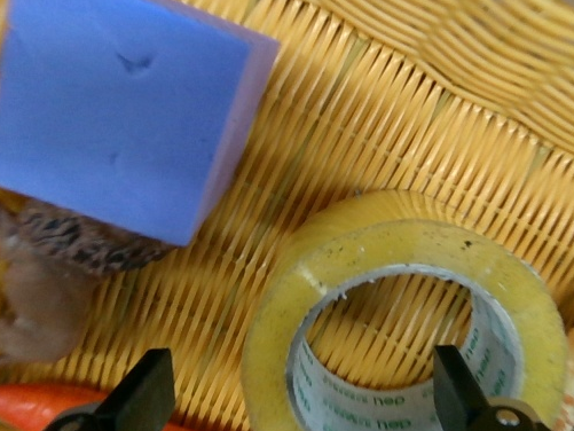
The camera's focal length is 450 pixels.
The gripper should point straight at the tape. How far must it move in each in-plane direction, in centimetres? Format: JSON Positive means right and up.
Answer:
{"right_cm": 0.3, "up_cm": -2.6}
